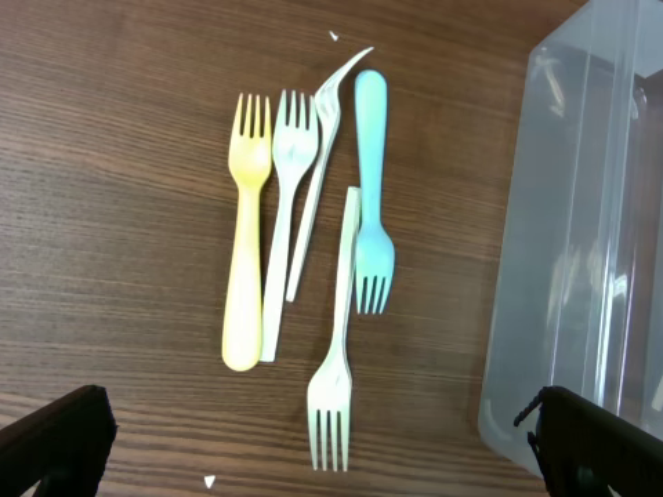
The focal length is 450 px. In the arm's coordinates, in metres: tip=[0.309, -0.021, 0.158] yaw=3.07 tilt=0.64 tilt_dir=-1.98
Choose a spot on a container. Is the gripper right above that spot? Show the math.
Container: at (644, 119)
Spot straight below the gripper: (253, 346)
Offset right in the image ≈ 0.305 m
Offset up in the image ≈ 0.176 m
Image right, in the arm's axes = (cos(yaw), sin(yaw)) = (cos(3.07), sin(3.07)) = (-0.997, 0.072)
Image up, in the arm's axes = (-sin(yaw), cos(yaw)) = (-0.072, -0.997)
Move = offset right × image right + offset up × image up = 0.305 × (-0.997, 0.072) + 0.176 × (-0.072, -0.997) = (-0.317, -0.154) m
New position = tip + move = (0.309, -0.021) + (-0.317, -0.154) = (-0.008, -0.175) m
Distance to move = √((-0.317)² + (-0.154)²) = 0.352 m
Lined up (within 0.02 m)? 0.352 ≥ 0.02, so no
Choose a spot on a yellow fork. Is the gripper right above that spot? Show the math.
Yellow fork: at (250, 138)
Spot straight below the gripper: (253, 346)
Offset right in the image ≈ -0.006 m
Offset up in the image ≈ 0.123 m
Image right, in the arm's axes = (cos(yaw), sin(yaw)) = (cos(3.07), sin(3.07)) = (-0.997, 0.072)
Image up, in the arm's axes = (-sin(yaw), cos(yaw)) = (-0.072, -0.997)
Move = offset right × image right + offset up × image up = -0.006 × (-0.997, 0.072) + 0.123 × (-0.072, -0.997) = (-0.003, -0.123) m
New position = tip + move = (0.309, -0.021) + (-0.003, -0.123) = (0.306, -0.144) m
Distance to move = √((-0.003)² + (-0.123)²) = 0.123 m
Lined up (within 0.02 m)? 0.123 ≥ 0.02, so no
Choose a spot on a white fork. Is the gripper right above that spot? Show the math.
White fork: at (330, 381)
Spot straight below the gripper: (253, 346)
Offset right in the image ≈ 0.046 m
Offset up in the image ≈ -0.020 m
Image right, in the arm's axes = (cos(yaw), sin(yaw)) = (cos(3.07), sin(3.07)) = (-0.997, 0.072)
Image up, in the arm's axes = (-sin(yaw), cos(yaw)) = (-0.072, -0.997)
Move = offset right × image right + offset up × image up = 0.046 × (-0.997, 0.072) + (-0.020) × (-0.072, -0.997) = (-0.044, 0.023) m
New position = tip + move = (0.309, -0.021) + (-0.044, 0.023) = (0.265, 0.002) m
Distance to move = √((-0.044)² + 0.023²) = 0.050 m
Lined up (within 0.02 m)? 0.050 ≥ 0.02, so no
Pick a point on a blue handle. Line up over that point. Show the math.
Blue handle: at (370, 95)
Spot straight below the gripper: (253, 346)
Offset right in the image ≈ 0.070 m
Offset up in the image ≈ 0.159 m
Image right, in the arm's axes = (cos(yaw), sin(yaw)) = (cos(3.07), sin(3.07)) = (-0.997, 0.072)
Image up, in the arm's axes = (-sin(yaw), cos(yaw)) = (-0.072, -0.997)
Move = offset right × image right + offset up × image up = 0.070 × (-0.997, 0.072) + 0.159 × (-0.072, -0.997) = (-0.081, -0.153) m
New position = tip + move = (0.309, -0.021) + (-0.081, -0.153) = (0.228, -0.174) m
Distance to move = √((-0.081)² + (-0.153)²) = 0.173 m
Lined up before the move (within 0.02 m)? 0.173 ≥ 0.02, so no
